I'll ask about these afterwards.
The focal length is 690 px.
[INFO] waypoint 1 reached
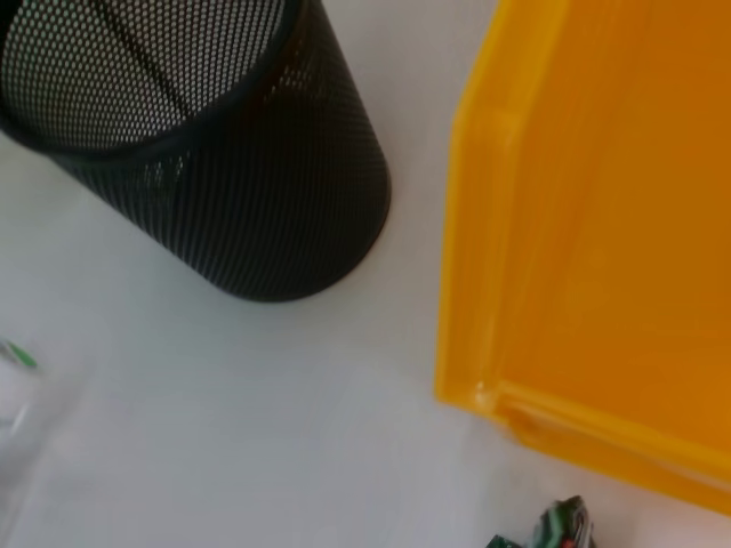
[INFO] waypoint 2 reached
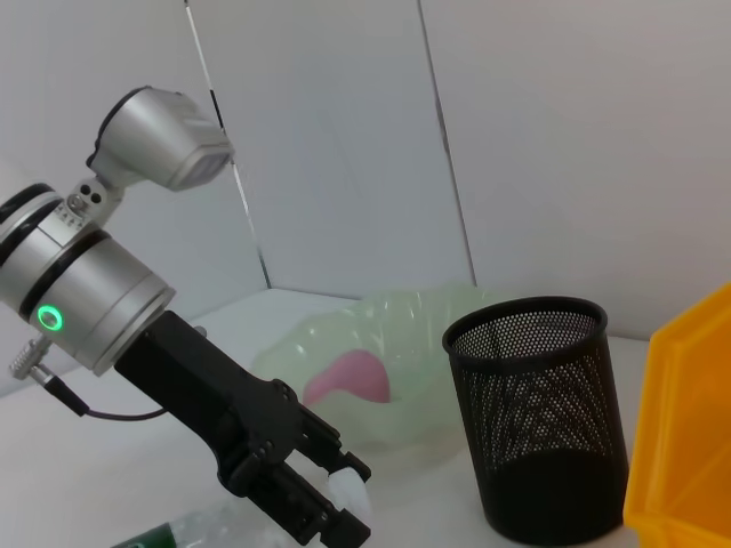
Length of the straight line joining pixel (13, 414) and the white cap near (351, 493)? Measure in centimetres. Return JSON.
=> {"answer_cm": 54.2}
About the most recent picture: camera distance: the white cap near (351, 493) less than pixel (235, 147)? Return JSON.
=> {"answer": true}
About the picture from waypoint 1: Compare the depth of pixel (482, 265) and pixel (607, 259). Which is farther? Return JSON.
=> {"answer": "pixel (607, 259)"}
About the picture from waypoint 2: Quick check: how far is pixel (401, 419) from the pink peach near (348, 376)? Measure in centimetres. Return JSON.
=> {"answer_cm": 7.1}
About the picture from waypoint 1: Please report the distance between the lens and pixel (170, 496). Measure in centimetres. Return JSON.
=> {"answer_cm": 21.9}
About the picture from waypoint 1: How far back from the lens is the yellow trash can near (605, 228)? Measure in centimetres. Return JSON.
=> {"answer_cm": 21.8}
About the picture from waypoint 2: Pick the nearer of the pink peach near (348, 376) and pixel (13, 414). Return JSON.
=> {"answer": "pink peach near (348, 376)"}
